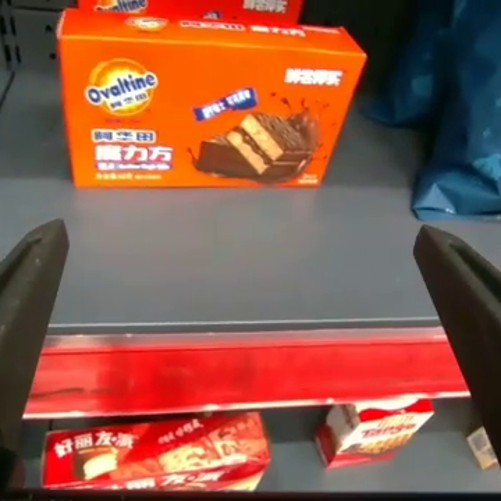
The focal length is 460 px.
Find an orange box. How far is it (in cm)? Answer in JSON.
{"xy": [206, 102], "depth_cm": 28.0}
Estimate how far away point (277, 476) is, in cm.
59.8
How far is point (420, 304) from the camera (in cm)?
27.3
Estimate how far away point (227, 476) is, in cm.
51.3
